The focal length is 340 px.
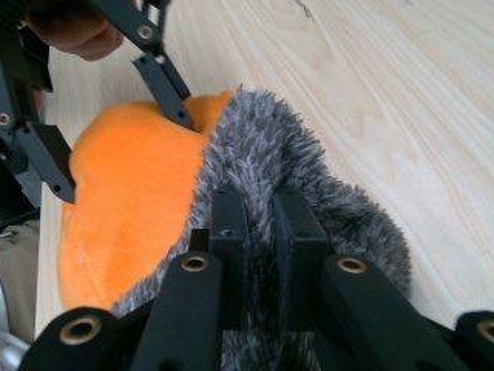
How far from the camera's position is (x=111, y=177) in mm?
137

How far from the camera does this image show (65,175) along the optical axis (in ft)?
0.457

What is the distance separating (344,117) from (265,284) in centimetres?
19.5

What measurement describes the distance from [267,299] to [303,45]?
26.7 cm

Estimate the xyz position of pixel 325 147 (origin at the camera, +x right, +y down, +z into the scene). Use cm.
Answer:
(5.3, -2.6, 23.7)

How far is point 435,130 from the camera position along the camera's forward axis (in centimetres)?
23.3

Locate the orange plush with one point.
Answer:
[125, 209]

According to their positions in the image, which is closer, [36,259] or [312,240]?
[312,240]

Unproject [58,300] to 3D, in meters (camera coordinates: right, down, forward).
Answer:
(-0.118, 0.072, 0.200)

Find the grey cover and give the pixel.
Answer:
[280, 155]

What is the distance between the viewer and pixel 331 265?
6.6cm

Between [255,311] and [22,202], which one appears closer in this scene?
[255,311]

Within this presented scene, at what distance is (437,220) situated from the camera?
0.200 metres

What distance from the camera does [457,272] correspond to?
184 mm

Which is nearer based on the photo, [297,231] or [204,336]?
[204,336]

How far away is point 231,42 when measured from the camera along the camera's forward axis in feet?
1.031

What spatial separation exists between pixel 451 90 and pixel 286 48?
0.132 m

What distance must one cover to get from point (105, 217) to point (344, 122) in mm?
181

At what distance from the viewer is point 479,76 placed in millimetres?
252
